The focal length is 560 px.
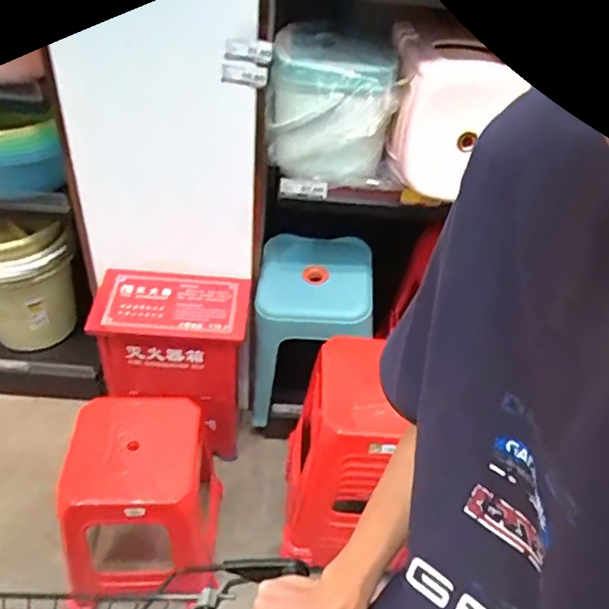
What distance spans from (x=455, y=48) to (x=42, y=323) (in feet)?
4.772

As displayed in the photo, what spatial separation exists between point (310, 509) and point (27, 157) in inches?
39.77

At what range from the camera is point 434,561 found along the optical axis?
38.0 cm

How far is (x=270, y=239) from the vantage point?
1551 millimetres

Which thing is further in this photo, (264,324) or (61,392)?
(61,392)

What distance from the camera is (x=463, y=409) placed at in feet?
1.189

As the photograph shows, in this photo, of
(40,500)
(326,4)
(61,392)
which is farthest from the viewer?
(61,392)

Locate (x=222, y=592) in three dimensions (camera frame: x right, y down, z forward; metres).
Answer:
(-0.095, 0.336, 0.648)

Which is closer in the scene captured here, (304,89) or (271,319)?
(304,89)

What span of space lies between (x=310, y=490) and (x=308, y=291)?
0.518 meters

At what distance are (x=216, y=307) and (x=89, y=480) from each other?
0.508 metres

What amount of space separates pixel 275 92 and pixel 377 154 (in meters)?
0.274

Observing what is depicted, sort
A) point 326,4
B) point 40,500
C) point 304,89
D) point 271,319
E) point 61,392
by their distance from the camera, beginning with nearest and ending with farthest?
point 304,89 < point 326,4 < point 271,319 < point 40,500 < point 61,392

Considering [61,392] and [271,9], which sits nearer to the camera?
[271,9]

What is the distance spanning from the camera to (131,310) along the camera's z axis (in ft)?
4.547

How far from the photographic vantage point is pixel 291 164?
125.6cm

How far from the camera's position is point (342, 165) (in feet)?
4.110

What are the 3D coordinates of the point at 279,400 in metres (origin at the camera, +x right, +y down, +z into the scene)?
(-0.076, 0.295, 1.709)

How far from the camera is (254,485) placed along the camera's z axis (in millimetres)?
1776

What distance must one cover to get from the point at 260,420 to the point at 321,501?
0.485 m

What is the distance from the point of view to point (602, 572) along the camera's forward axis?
25.7 centimetres

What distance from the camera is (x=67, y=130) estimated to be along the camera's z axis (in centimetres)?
134.9

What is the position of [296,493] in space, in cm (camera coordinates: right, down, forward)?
(-2.0, 46.4, 136.3)
